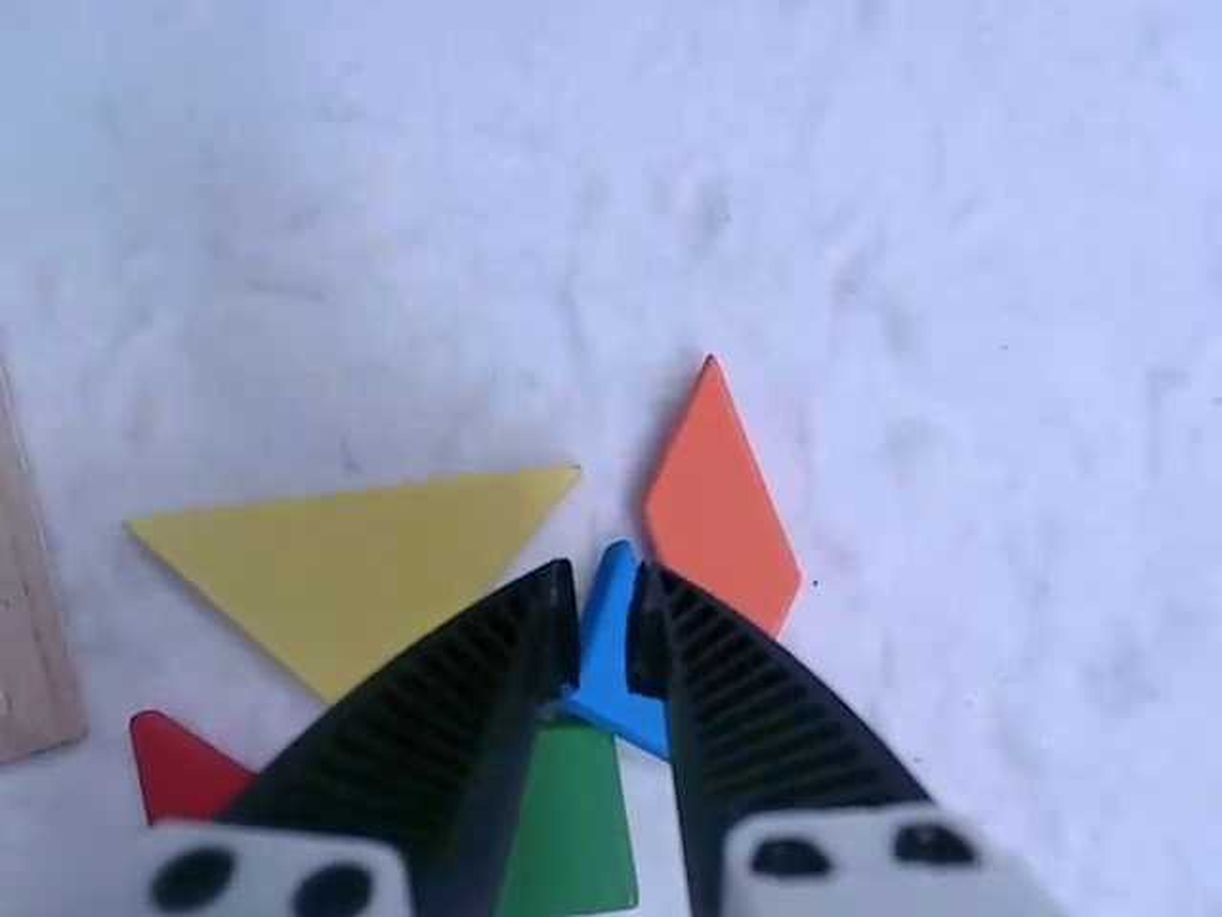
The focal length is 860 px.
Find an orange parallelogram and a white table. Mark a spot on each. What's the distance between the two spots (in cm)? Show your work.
Orange parallelogram: at (724, 501), depth ≈ 17.8 cm
White table: at (917, 230), depth ≈ 18.3 cm
Gap across the image ≈ 7.0 cm
Depth gap = 18.3 - 17.8 = 0.5 cm
Total distance = √(gap across the image² + depth gap²) = √(7.0² + 0.5²) = 7.0 cm
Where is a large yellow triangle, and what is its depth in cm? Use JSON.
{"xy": [365, 562], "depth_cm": 18.4}
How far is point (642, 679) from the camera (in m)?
0.122
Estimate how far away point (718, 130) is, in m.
0.188
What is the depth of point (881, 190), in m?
0.184
